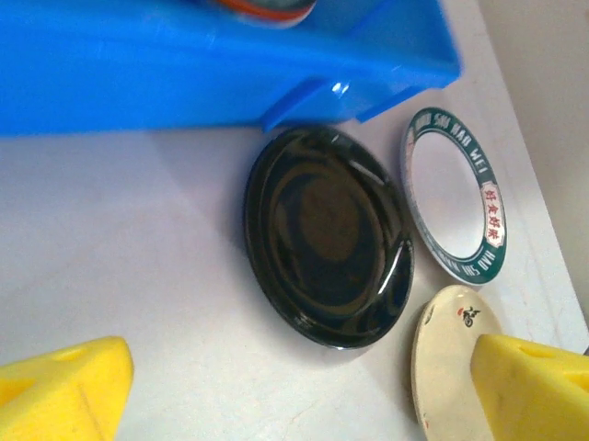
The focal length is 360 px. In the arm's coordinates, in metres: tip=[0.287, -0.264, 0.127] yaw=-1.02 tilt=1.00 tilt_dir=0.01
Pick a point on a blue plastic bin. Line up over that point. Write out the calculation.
Blue plastic bin: at (88, 64)
Where the gripper would land: (163, 354)
Offset right in the image ≈ -0.059 m
Offset up in the image ≈ 0.086 m
Image right, in the arm's axes = (cos(yaw), sin(yaw)) = (cos(-1.02), sin(-1.02)) = (0.523, -0.852)
Image up, in the arm's axes = (-sin(yaw), cos(yaw)) = (0.852, 0.523)
Move = offset right × image right + offset up × image up = -0.059 × (0.523, -0.852) + 0.086 × (0.852, 0.523) = (0.042, 0.095) m
Target = tip + move = (0.287, -0.264) + (0.042, 0.095) = (0.329, -0.169) m
Distance to move = √(0.042² + 0.095²) = 0.104 m
Lined up before the move (within 0.02 m)? 0.104 ≥ 0.02, so no
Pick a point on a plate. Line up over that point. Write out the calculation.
Plate: at (329, 245)
Where the gripper would land: (163, 354)
Offset right in the image ≈ 0.101 m
Offset up in the image ≈ 0.069 m
Image right, in the arm's axes = (cos(yaw), sin(yaw)) = (cos(-1.02), sin(-1.02)) = (0.523, -0.852)
Image up, in the arm's axes = (-sin(yaw), cos(yaw)) = (0.852, 0.523)
Move = offset right × image right + offset up × image up = 0.101 × (0.523, -0.852) + 0.069 × (0.852, 0.523) = (0.112, -0.050) m
Target = tip + move = (0.287, -0.264) + (0.112, -0.050) = (0.399, -0.314) m
Distance to move = √(0.112² + (-0.050)²) = 0.123 m
Lined up before the move (within 0.02 m)? 0.123 ≥ 0.02, so no
